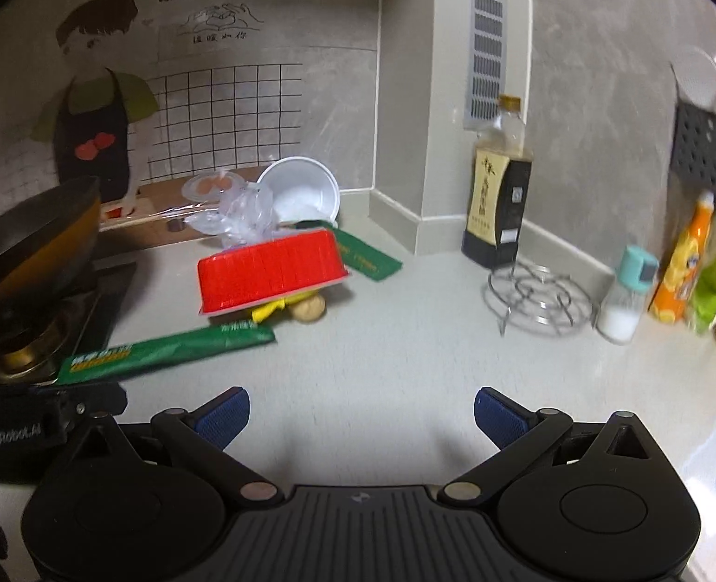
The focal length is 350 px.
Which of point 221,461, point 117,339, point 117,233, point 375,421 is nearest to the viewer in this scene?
point 221,461

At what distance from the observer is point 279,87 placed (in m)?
0.520

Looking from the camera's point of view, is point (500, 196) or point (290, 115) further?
point (290, 115)

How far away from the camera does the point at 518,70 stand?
0.439 m

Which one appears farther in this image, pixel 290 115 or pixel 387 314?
pixel 290 115

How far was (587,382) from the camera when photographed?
290 millimetres

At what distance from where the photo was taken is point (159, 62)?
415mm

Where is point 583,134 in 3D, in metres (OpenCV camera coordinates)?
(0.330, -0.236, 0.392)

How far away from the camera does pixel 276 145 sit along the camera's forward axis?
0.572 meters

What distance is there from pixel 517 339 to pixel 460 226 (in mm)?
243

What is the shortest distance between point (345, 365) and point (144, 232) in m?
0.477

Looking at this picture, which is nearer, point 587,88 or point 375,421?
point 375,421

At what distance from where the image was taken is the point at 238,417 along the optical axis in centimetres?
12.0

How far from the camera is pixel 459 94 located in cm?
43.9

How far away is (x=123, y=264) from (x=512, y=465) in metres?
0.635

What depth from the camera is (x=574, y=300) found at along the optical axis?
1.403 ft

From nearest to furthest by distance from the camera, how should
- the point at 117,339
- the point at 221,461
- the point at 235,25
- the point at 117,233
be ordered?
the point at 221,461 < the point at 117,339 < the point at 235,25 < the point at 117,233

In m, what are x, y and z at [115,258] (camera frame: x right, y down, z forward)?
(-0.447, -0.067, 0.523)

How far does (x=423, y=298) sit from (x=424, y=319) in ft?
0.150

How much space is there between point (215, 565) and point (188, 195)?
2.076 feet

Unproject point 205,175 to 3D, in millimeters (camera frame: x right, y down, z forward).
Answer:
(-271, -209, 550)

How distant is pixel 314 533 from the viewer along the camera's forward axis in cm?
4.2

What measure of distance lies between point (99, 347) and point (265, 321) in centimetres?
20.7
